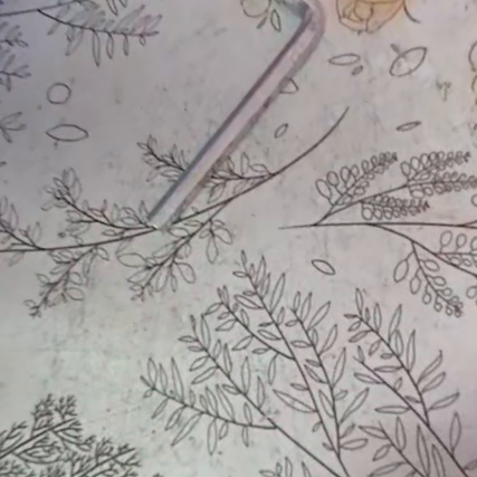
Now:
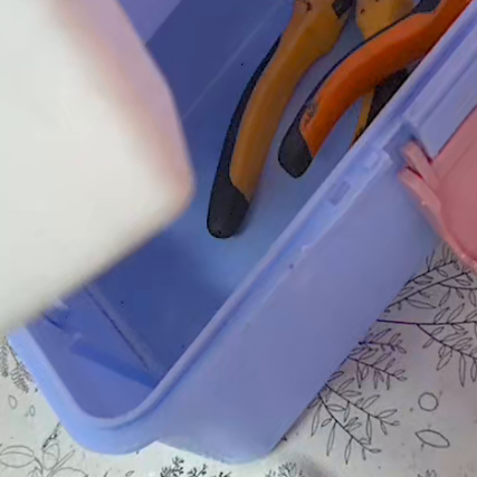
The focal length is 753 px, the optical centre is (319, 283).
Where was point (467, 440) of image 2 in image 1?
[108, 124]
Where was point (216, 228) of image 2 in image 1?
out of view
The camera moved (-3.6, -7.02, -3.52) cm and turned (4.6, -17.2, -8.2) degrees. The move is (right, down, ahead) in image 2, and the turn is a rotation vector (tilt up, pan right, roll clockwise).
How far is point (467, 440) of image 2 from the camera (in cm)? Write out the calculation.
Match in image 1: (108, 124)
Lens distortion: small, but non-square pixels can throw off triangulation
Depth by eye ≈ 23.3 cm
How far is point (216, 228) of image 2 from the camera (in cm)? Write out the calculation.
Match in image 1: out of view, so can't triangulate
Depth by eye ≈ 29.1 cm
